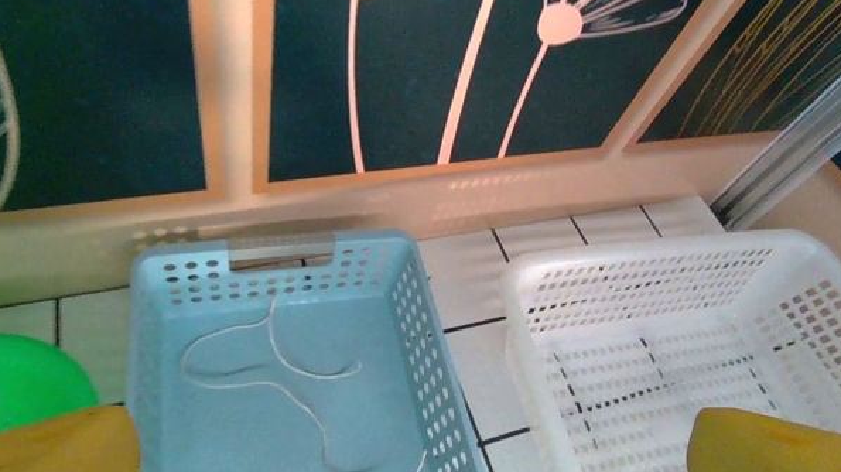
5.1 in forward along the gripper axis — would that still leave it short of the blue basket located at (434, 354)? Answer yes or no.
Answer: Yes
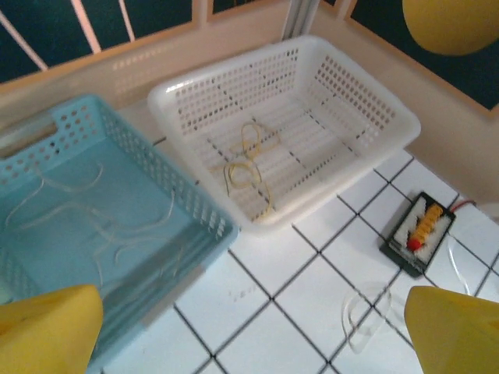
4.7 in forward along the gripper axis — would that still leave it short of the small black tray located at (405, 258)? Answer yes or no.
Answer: Yes
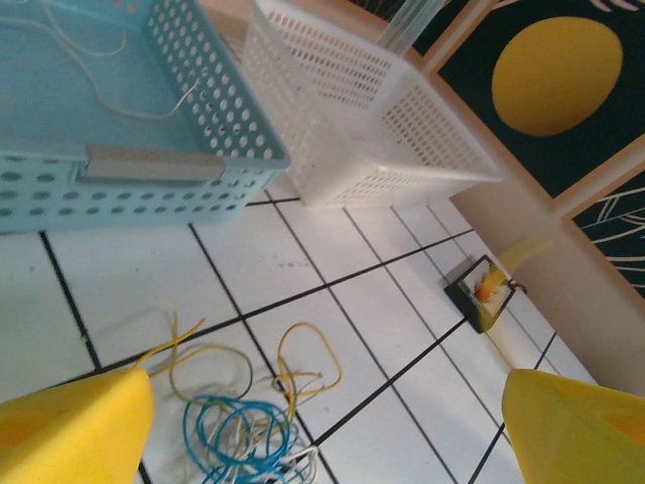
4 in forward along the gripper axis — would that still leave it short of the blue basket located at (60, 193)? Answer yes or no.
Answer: Yes
